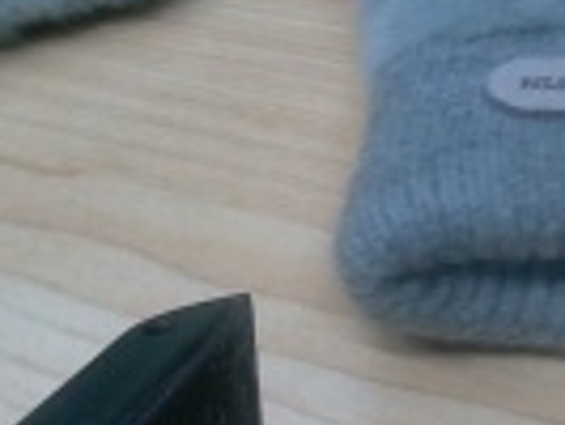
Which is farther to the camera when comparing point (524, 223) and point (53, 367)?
point (53, 367)

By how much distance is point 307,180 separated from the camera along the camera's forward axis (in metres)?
0.20

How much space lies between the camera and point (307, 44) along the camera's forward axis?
9.25 inches

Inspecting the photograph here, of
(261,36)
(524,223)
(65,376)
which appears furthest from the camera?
(261,36)

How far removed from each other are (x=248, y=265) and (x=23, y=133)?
0.07 metres

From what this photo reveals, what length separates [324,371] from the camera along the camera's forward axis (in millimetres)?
157

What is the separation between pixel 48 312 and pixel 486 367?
0.08 meters

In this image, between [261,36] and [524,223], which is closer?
[524,223]

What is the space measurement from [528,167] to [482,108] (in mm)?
18

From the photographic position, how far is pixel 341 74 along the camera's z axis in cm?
22.4

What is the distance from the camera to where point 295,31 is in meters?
0.24

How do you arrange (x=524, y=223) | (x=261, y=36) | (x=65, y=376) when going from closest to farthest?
(x=524, y=223) → (x=65, y=376) → (x=261, y=36)

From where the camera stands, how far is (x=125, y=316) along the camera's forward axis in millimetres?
174

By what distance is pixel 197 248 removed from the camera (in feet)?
0.61

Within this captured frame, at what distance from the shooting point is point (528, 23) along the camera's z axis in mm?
171

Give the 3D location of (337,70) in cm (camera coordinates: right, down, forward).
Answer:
(1.4, -3.3, 22.5)

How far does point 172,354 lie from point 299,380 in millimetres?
75

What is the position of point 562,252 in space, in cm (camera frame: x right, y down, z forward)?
(4.0, 0.6, 13.1)

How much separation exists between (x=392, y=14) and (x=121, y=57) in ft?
0.24

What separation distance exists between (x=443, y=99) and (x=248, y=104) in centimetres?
7.2

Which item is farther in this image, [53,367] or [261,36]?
[261,36]

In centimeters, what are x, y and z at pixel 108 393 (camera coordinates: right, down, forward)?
(-1.3, 1.4, 7.8)

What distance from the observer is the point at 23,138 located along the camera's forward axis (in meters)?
0.22
